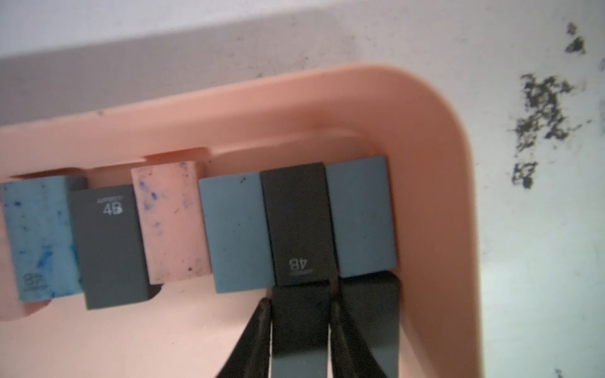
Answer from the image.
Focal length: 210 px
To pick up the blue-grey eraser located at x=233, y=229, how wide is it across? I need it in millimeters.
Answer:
24 mm.
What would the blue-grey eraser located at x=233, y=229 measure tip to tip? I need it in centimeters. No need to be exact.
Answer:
4 cm.
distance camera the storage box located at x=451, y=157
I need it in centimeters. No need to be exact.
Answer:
6 cm.
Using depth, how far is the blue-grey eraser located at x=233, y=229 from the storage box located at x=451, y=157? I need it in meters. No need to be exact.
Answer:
0.08 m.
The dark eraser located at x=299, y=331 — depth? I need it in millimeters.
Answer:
88 mm.
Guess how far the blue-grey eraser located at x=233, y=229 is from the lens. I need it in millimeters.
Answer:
84 mm.
